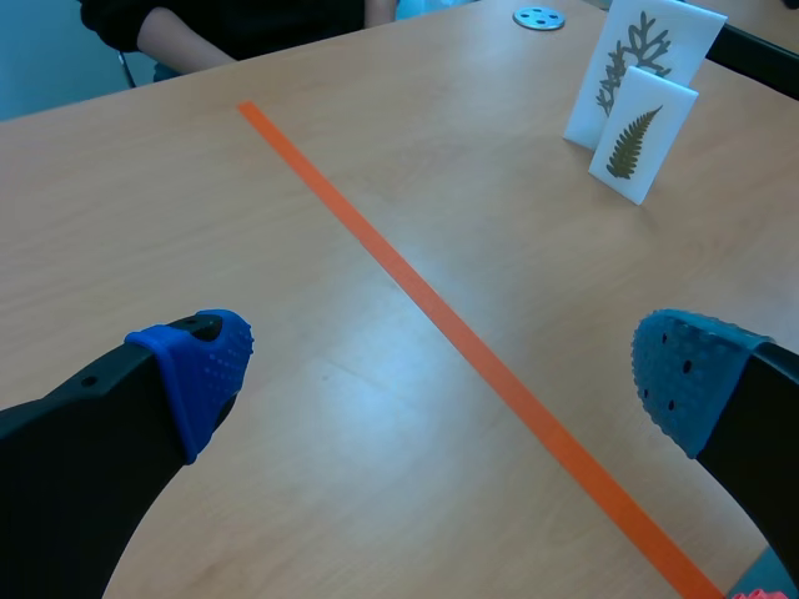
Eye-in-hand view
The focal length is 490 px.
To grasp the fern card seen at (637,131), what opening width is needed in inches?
2.4 inches.
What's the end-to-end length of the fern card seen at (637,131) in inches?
4.0 inches.
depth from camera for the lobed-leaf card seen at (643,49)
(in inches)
17.2 inches.
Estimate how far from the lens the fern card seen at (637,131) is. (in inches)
17.2 inches.
